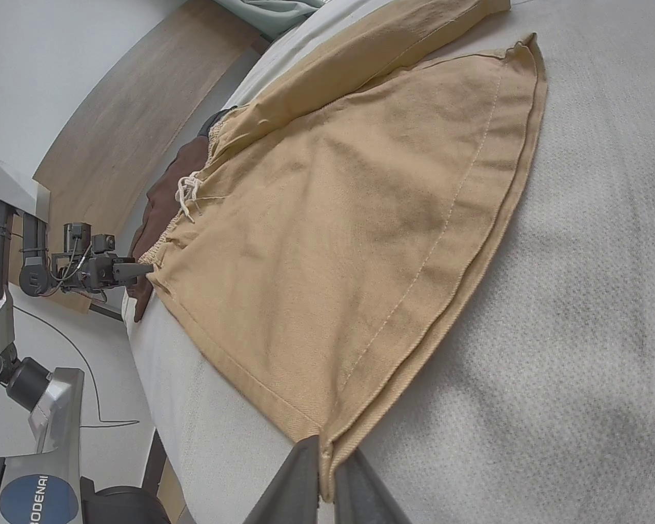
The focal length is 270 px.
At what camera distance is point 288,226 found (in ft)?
0.587

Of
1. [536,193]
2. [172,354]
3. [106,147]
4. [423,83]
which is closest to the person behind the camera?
[536,193]

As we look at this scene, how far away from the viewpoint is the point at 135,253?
517 mm

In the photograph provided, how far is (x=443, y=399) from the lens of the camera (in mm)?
77

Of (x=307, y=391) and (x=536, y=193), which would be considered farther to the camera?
(x=307, y=391)

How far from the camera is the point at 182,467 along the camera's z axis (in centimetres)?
15.8

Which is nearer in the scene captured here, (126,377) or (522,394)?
(522,394)

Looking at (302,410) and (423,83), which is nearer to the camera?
(302,410)

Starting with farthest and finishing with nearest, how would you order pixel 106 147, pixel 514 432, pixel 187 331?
pixel 106 147
pixel 187 331
pixel 514 432

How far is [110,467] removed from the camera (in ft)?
2.515

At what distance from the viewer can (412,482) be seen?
0.225 ft

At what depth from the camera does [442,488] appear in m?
0.062

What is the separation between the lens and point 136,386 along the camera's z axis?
909mm

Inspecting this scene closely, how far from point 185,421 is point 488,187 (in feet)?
0.854

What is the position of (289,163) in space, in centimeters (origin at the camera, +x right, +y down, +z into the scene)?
(-3.2, -8.5, 22.4)

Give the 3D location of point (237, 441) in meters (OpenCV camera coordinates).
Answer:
(-0.055, 0.107, 0.133)

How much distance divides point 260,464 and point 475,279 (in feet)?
0.448

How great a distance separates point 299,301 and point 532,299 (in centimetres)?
10.7

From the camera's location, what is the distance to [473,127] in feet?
0.391

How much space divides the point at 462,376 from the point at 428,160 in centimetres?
10.1

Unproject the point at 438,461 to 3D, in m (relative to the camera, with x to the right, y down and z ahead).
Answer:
(0.037, 0.063, 0.067)

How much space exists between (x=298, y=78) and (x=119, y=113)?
1.018 metres

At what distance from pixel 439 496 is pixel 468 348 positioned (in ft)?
0.163
